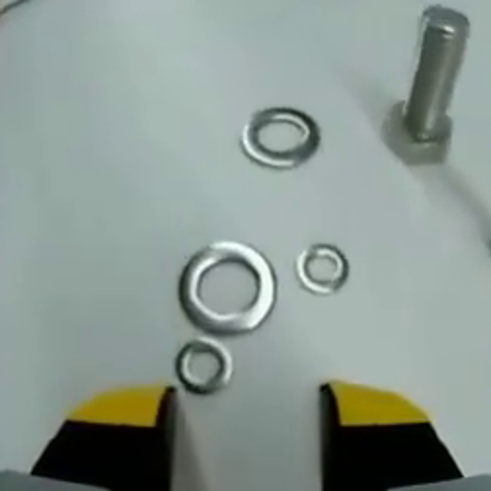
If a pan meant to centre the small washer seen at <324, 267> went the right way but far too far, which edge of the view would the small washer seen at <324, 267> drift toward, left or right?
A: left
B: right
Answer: A
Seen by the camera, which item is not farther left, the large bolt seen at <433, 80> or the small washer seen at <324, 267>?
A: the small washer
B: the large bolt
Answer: B
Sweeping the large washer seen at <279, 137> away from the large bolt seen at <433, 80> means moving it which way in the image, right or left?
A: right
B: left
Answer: B
